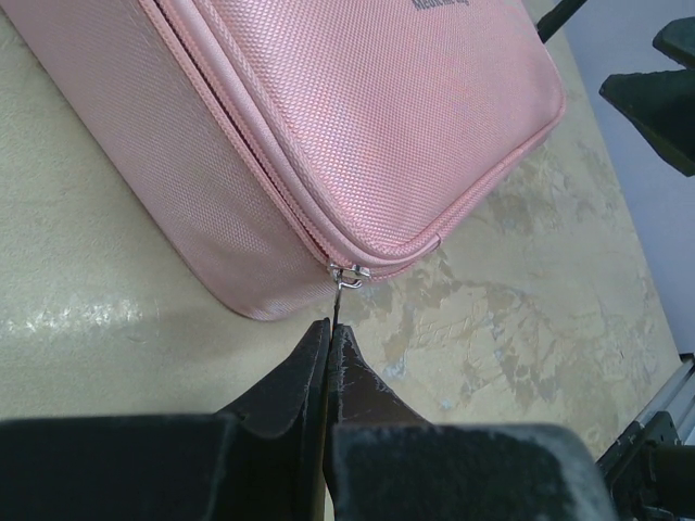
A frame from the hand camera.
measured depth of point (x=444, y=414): 27 cm
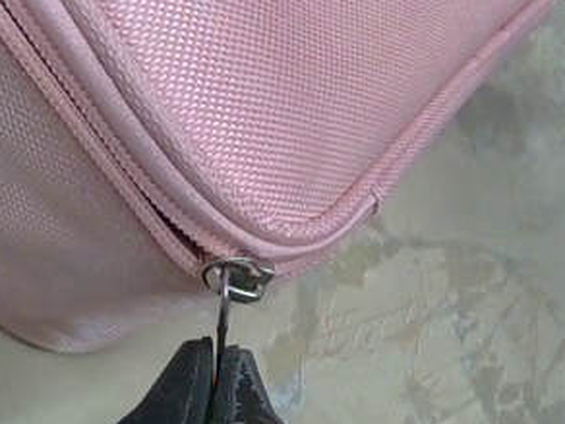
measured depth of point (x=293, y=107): 15 cm
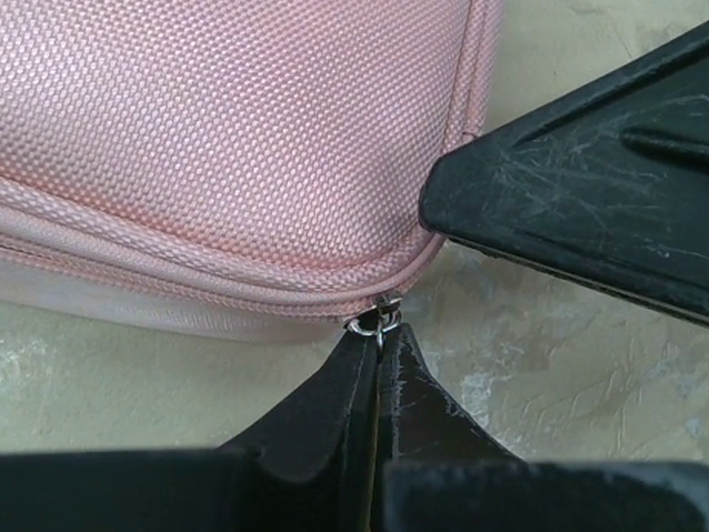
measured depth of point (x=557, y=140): 10 cm
